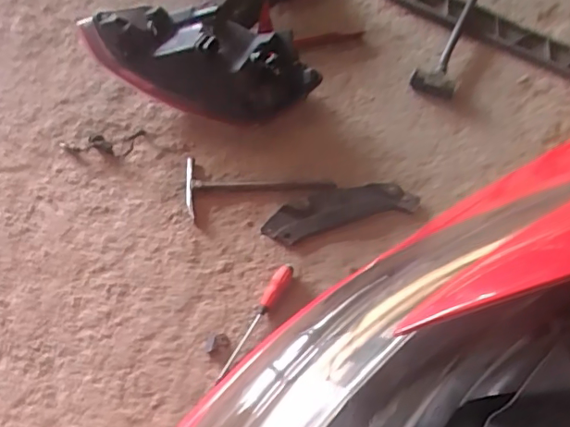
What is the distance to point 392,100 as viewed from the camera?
1311 mm

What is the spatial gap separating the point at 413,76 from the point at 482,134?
21.7cm

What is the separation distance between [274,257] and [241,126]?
0.359 m

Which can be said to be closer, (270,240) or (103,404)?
(103,404)

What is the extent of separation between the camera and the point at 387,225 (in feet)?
3.704

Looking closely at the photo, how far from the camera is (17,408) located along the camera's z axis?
94.6 cm

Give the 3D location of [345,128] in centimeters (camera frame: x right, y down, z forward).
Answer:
(14.2, -20.2, 124.8)

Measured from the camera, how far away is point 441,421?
0.246 meters

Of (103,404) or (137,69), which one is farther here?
(137,69)

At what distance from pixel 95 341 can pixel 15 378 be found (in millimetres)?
160

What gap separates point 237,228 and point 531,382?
0.926 m

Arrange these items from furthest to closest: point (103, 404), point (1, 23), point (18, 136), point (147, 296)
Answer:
1. point (1, 23)
2. point (18, 136)
3. point (147, 296)
4. point (103, 404)

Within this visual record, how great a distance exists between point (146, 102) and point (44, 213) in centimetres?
37.3

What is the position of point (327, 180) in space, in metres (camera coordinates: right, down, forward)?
(0.093, -0.073, 1.172)

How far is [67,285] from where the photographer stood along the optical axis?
105.9 cm

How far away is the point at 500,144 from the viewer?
1.244 m

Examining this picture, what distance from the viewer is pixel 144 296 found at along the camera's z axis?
105.3 cm

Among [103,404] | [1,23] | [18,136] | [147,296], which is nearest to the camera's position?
[103,404]

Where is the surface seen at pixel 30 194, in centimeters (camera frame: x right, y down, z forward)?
(-57.9, -4.3, 117.1)

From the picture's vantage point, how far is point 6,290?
1.048 meters

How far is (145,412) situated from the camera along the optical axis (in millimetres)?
948

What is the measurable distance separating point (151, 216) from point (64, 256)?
19.8cm

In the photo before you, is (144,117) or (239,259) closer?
(239,259)
